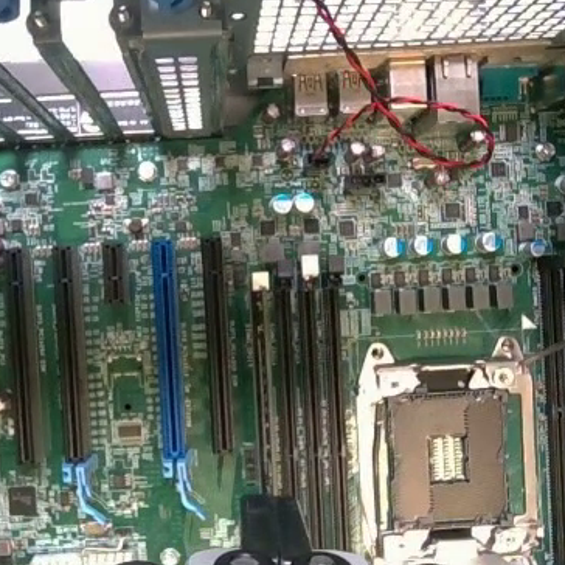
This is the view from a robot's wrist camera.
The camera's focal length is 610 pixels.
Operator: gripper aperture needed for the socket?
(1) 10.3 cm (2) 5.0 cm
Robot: 2
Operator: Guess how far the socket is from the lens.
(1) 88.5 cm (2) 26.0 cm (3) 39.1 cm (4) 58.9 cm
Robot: 2
